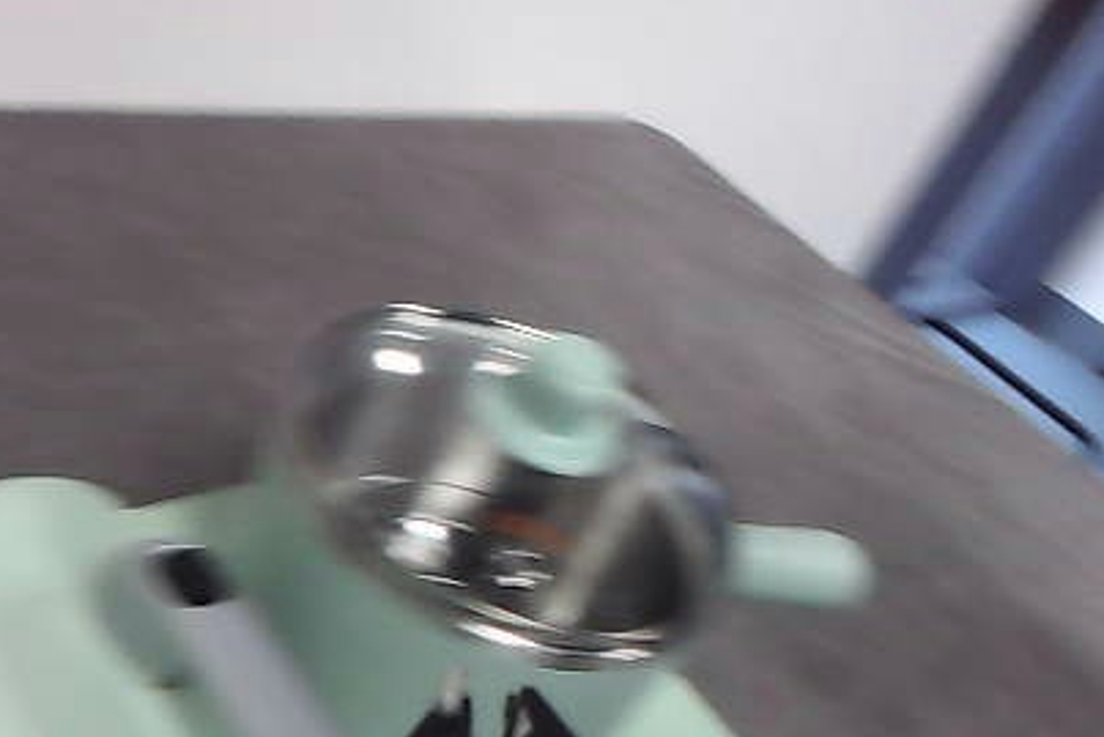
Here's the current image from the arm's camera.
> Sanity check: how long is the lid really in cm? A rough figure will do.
~15 cm
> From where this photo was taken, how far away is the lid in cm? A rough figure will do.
~39 cm
